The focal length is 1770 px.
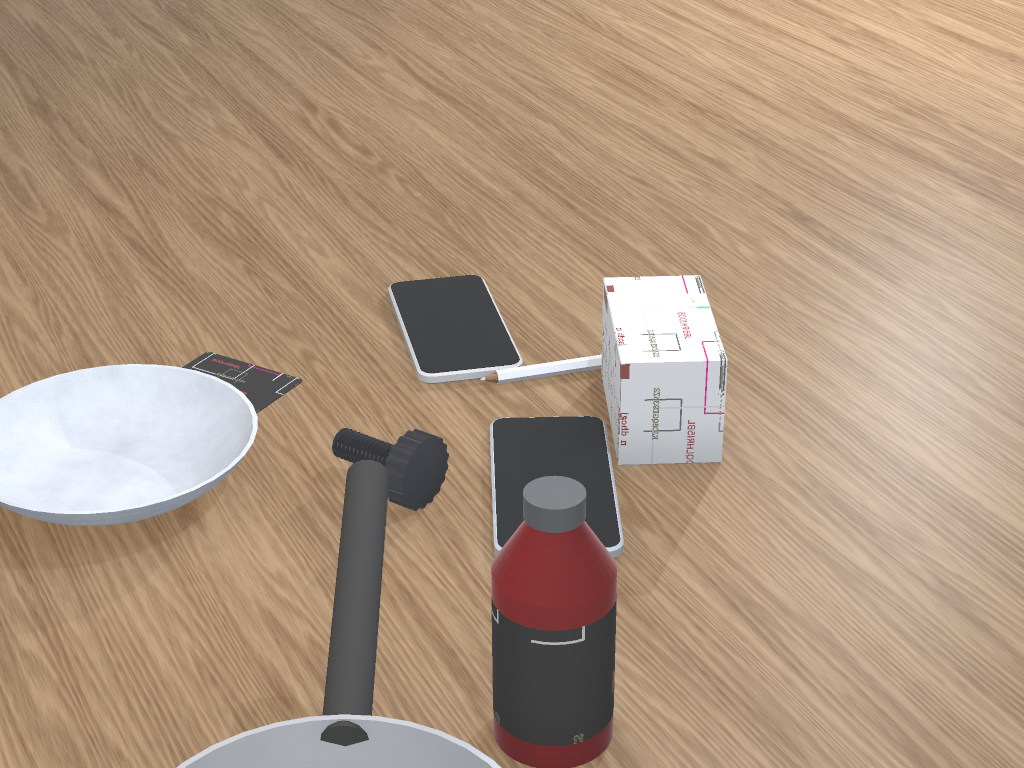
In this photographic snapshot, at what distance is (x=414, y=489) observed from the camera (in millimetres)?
1073

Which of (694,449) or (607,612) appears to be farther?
(694,449)

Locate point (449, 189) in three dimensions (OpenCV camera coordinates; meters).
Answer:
(-0.054, -0.169, 1.535)

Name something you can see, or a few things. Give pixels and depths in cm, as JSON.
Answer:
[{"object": "bottle", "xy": [553, 632], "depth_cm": 83.7}, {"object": "bowl", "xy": [119, 442], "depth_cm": 115.2}]

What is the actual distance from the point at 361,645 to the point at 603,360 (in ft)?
1.50

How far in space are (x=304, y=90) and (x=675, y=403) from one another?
2.574 ft

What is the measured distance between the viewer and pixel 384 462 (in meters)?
1.08

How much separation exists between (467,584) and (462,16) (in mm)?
1095

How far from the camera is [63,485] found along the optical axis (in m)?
1.11

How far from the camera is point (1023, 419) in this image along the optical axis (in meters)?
1.18

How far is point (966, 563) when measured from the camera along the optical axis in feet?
3.39

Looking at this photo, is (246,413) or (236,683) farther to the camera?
(246,413)

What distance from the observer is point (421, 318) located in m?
1.30

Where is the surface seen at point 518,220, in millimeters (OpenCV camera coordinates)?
(5, -137, 1475)

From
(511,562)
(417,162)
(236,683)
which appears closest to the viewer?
(511,562)

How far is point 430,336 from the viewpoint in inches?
50.10

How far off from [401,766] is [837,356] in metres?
0.59

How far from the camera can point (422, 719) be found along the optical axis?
0.91 meters
